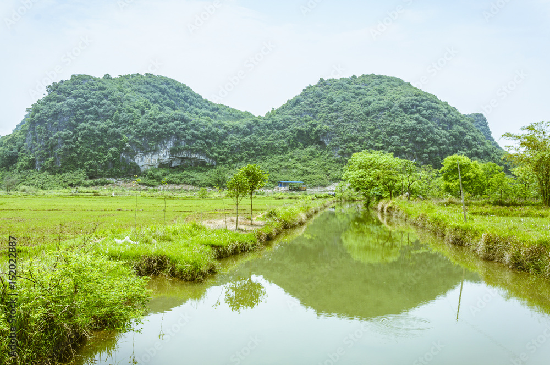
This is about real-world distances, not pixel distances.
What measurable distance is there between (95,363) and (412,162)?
35.1 metres

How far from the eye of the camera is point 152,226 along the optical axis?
12234mm

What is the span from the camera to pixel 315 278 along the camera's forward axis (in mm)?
9258

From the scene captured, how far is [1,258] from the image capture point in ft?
20.6

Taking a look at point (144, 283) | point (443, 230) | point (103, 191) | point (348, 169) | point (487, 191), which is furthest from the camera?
point (103, 191)

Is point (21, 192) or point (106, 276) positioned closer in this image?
point (106, 276)

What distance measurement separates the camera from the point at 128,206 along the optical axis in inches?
1117

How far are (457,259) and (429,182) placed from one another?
35899mm

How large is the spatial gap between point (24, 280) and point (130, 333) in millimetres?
2017

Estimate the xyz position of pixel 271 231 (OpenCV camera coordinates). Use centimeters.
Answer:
(-15, 240, 1579)

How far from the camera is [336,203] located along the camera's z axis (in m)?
54.2

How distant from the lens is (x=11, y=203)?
95.9 ft

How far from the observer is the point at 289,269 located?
10.3 m

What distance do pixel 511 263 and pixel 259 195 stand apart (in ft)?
174

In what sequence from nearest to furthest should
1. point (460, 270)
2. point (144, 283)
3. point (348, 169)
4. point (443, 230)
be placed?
point (144, 283), point (460, 270), point (443, 230), point (348, 169)

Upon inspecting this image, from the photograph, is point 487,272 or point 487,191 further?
point 487,191

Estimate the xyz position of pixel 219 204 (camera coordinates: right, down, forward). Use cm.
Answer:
(-598, 241, 3500)

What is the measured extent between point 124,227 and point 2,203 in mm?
22063

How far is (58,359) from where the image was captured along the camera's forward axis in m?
4.27

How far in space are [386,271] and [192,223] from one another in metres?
7.68

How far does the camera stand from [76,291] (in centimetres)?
435

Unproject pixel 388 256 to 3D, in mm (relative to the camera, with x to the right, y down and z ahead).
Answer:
(4243, 2764, 12078)

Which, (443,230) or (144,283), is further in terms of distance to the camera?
(443,230)
